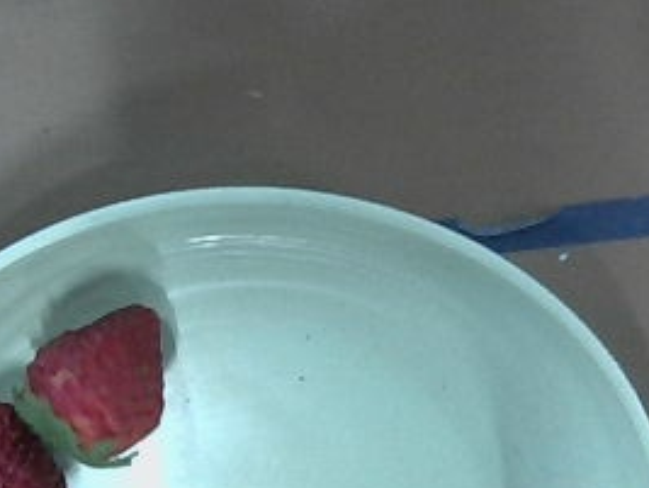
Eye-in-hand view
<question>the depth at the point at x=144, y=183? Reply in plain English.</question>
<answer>About 247 mm from the camera.</answer>
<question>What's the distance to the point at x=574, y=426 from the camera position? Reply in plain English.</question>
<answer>Estimated at 260 mm.</answer>
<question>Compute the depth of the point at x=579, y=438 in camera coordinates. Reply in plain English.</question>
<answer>Close to 261 mm.</answer>
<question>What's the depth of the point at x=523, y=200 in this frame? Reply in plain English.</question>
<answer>I'd estimate 255 mm.</answer>
